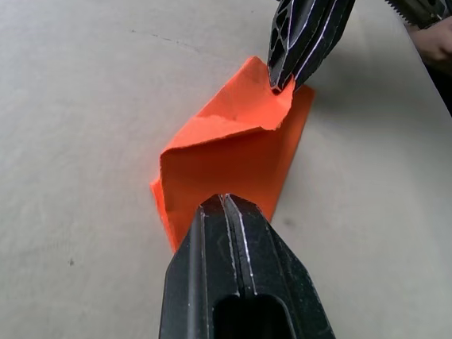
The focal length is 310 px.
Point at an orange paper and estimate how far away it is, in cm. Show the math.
Position in the image: (235, 148)
Endpoints: (172, 138), (284, 178)
Span in pixels = √((284 − 172)² + (178 − 138)²) = 119 px
True span ≈ 4.7 cm
Depth = focal length × true span ÷ span in pixels = 310 × 4.7 ÷ 119 = 12.2 cm
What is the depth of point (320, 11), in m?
0.148
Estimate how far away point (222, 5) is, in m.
0.197
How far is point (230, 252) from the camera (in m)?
0.065
